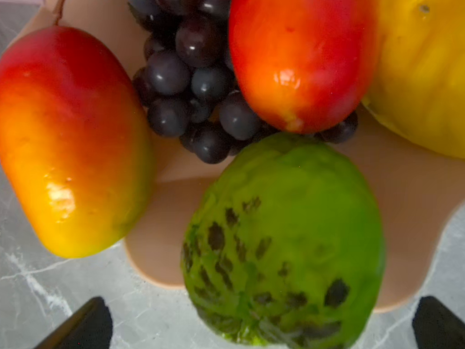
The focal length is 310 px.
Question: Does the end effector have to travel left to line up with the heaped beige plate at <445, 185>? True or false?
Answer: false

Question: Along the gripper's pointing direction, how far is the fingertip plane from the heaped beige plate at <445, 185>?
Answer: 5.2 centimetres in the pointing direction.

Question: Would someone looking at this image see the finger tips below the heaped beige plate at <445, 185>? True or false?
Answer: True.

